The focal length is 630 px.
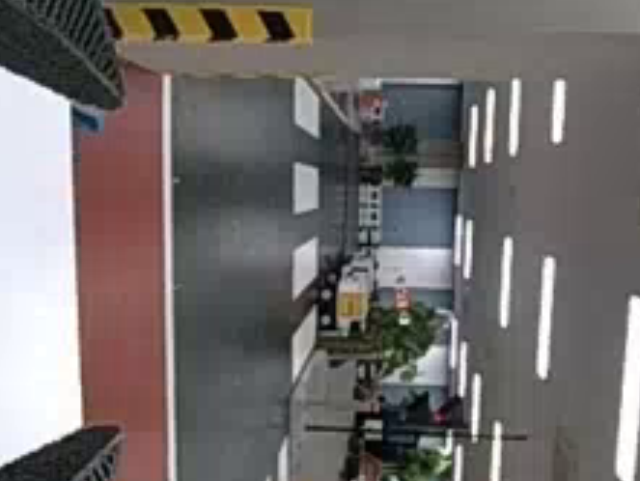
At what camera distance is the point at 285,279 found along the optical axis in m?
6.449

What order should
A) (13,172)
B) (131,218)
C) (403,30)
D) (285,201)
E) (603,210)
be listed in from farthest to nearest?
1. (285,201)
2. (603,210)
3. (131,218)
4. (403,30)
5. (13,172)

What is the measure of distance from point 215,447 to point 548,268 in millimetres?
3860

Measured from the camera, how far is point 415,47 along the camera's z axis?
86.34 inches

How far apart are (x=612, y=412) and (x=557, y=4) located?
3.456 metres

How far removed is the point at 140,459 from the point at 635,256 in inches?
129.06

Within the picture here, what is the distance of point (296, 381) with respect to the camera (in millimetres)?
7096

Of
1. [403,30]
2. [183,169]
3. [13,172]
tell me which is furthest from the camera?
[183,169]

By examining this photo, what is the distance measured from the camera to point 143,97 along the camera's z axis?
113.17 inches

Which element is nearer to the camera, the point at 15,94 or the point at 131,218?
the point at 15,94

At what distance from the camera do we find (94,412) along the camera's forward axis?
2565mm

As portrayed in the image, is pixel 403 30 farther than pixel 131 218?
No

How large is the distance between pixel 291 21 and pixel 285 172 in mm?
4317

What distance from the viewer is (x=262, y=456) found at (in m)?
5.443

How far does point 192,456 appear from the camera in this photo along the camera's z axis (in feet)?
12.222

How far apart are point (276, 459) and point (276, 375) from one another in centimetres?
83.0

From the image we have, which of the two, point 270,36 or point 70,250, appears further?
point 270,36

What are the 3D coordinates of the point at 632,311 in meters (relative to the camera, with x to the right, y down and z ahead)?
(2.069, 0.468, 3.967)

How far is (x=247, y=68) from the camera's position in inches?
104.55

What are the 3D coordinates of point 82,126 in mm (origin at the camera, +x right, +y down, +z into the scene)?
(-766, -370, 2119)

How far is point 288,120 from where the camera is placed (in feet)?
21.143

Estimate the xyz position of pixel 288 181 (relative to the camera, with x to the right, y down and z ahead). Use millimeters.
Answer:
(-308, -601, 6487)

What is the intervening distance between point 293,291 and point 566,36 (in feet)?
17.223
